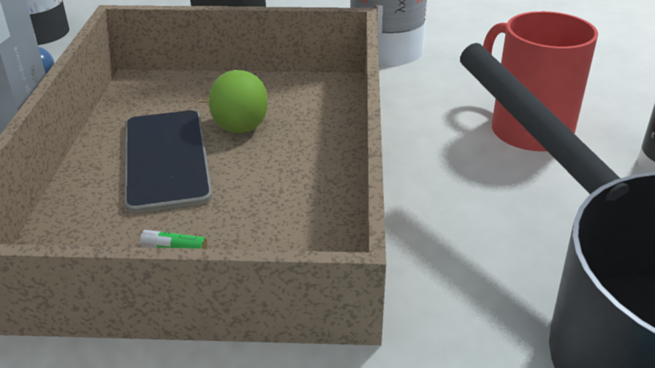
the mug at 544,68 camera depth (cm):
62.0
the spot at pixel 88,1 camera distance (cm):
97.1
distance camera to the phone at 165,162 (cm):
64.0
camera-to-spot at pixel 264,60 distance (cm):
79.0
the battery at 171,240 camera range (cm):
54.6
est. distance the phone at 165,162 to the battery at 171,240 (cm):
11.6
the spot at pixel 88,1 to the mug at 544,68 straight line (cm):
64.1
